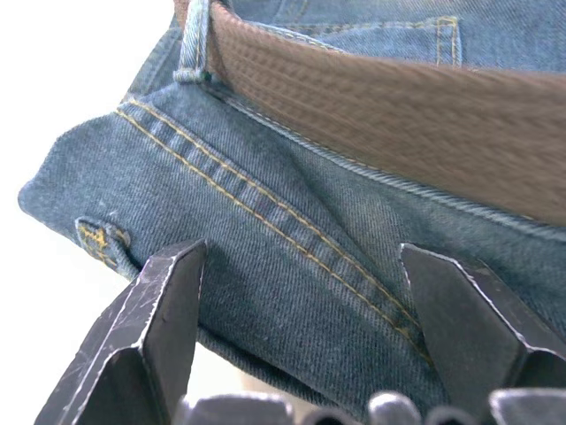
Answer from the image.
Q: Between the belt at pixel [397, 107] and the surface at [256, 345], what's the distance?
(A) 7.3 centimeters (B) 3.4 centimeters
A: (A)
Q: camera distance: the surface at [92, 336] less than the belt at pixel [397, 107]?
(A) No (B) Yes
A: (B)
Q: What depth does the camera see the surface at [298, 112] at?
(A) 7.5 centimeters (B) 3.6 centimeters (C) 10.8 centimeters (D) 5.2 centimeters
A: (C)
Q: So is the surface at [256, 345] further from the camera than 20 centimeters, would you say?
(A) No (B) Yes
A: (A)
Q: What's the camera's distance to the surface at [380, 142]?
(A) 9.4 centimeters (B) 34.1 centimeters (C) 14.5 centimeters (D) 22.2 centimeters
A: (A)
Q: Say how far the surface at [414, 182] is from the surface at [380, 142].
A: 1.6 centimeters
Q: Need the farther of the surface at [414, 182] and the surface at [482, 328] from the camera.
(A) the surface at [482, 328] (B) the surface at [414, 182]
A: (B)
